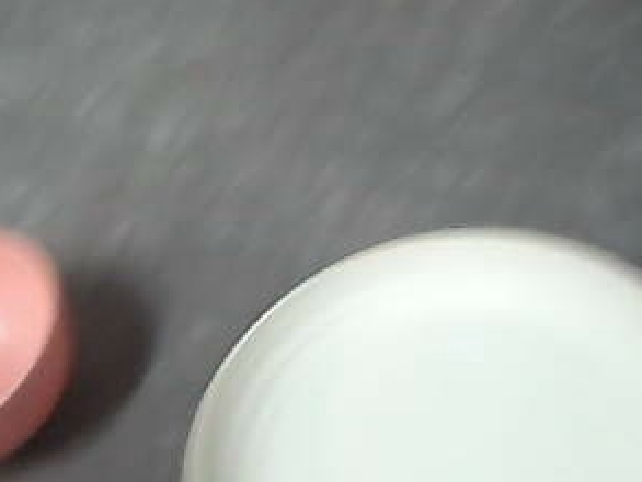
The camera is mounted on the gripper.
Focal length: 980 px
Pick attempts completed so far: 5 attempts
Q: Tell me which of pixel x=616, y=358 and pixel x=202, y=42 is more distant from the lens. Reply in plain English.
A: Pixel x=202, y=42.
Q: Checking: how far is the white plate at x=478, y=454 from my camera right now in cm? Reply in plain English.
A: 37.8 cm.
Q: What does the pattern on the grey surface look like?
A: The grey surface has a mottled look with faint, lighter streaks.
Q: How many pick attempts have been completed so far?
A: 5 attempts
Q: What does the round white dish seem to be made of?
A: It seems to be made of a smooth, glossy material such as ceramic or plastic.
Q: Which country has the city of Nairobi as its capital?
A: Kenya
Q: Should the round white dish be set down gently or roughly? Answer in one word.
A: Gently
